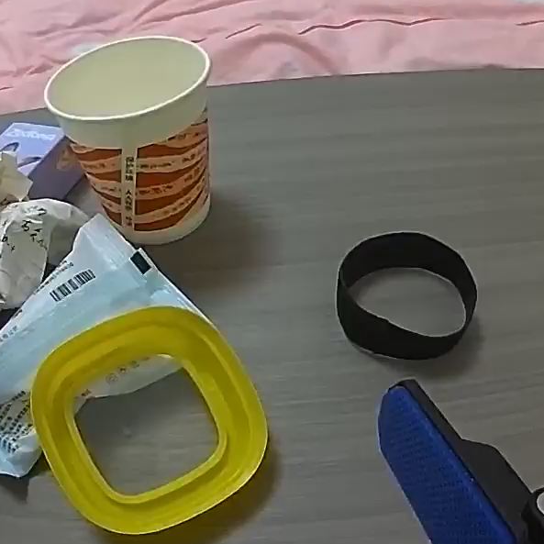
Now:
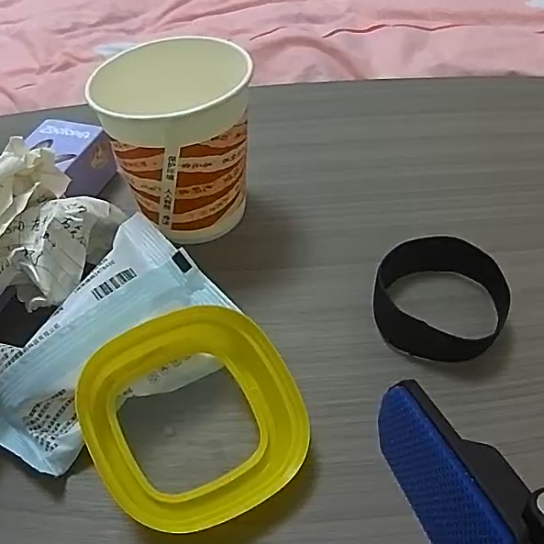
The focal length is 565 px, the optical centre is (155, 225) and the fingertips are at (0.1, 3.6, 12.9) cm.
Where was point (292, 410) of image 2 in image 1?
[250, 411]
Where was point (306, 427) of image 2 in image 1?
[264, 427]
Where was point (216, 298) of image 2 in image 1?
[174, 299]
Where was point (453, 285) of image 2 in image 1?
[419, 282]
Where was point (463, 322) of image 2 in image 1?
[428, 319]
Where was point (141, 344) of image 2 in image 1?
[98, 345]
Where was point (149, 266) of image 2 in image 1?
[108, 267]
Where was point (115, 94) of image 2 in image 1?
[73, 96]
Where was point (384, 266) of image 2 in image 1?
[347, 264]
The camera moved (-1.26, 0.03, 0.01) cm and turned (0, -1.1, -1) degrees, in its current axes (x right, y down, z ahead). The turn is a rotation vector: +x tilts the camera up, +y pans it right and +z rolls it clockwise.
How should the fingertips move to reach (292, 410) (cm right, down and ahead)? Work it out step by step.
Same point in image 1: (250, 411)
Lens distortion: too large to triangulate
Depth ≈ 18.0 cm
Right of the camera ≈ 4.6 cm
Down from the camera ≈ 6.3 cm
Offset = (right, down, depth) − fingertips = (4.6, 6.3, 18.0) − (0.1, 3.6, 12.9) = (4.5, 2.7, 5.1) cm
Would closing now pinch that exact spot? no
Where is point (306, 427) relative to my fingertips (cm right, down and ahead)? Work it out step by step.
Same point in image 1: (264, 427)
Lens distortion: too large to triangulate
Depth ≈ 17.6 cm
Right of the camera ≈ 5.1 cm
Down from the camera ≈ 6.8 cm
Offset = (right, down, depth) − fingertips = (5.1, 6.8, 17.6) − (0.1, 3.6, 12.9) = (5.0, 3.2, 4.7) cm
Would closing now pinch that exact spot? no
